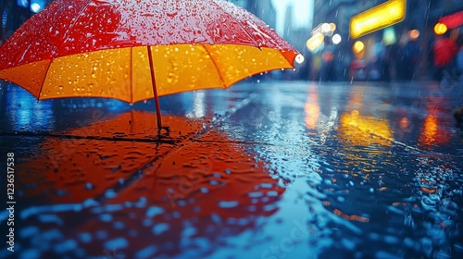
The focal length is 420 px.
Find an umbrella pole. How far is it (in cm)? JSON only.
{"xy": [155, 89], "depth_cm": 147.0}
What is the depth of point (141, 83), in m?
1.735
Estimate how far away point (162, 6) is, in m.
1.186
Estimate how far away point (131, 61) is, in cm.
165.5
